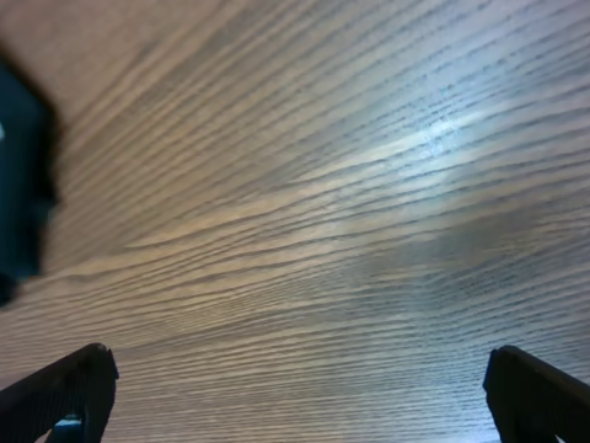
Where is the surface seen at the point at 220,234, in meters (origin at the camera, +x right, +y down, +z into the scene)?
(-0.048, 0.008, 0.258)

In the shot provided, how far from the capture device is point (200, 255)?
0.266 meters

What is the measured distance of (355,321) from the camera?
0.229 metres

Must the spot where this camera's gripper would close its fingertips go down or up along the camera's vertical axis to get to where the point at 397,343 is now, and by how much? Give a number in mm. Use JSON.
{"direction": "down", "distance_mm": 34}

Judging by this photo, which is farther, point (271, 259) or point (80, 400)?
point (271, 259)

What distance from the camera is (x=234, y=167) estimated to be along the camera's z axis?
248 mm

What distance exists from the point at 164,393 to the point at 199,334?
0.205 ft

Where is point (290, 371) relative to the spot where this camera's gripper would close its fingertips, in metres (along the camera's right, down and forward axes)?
(-0.004, 0.060, 0.156)

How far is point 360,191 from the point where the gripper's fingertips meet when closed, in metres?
0.138

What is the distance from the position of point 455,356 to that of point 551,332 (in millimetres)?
47

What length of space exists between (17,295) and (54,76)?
0.629 ft

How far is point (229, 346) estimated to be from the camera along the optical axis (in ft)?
0.876

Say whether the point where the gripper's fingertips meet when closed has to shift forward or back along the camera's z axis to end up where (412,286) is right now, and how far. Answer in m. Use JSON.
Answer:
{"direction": "forward", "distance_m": 0.119}

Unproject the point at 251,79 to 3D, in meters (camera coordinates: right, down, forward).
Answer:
(-0.026, -0.084, 0.236)

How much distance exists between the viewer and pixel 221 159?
25.0cm

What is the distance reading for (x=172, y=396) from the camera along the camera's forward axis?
0.293 m

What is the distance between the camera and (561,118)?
17.8 centimetres

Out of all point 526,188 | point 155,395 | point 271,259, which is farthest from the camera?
point 155,395

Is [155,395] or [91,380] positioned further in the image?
[155,395]

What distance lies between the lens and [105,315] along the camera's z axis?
31.0 centimetres

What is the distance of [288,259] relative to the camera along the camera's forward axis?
24.1cm

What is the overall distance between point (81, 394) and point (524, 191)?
193 millimetres

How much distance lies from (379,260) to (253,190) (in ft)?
0.282

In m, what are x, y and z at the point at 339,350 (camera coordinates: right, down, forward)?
(0.027, 0.076, 0.236)

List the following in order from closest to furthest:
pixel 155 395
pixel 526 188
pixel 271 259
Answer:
1. pixel 526 188
2. pixel 271 259
3. pixel 155 395

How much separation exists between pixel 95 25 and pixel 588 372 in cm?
35.9

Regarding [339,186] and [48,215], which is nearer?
[339,186]
